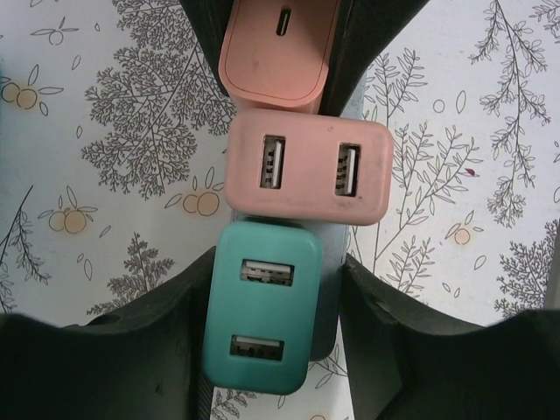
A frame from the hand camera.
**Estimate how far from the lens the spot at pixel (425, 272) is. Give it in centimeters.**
I'd say 15.7 cm.

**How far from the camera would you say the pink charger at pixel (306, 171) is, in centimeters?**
8.0 cm.

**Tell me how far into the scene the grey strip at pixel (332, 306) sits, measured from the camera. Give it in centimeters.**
11.5 cm.

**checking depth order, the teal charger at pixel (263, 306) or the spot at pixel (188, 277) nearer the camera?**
Should be the teal charger at pixel (263, 306).

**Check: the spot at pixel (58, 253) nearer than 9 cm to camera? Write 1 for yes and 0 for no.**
0

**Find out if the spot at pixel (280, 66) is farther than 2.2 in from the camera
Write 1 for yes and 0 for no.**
1

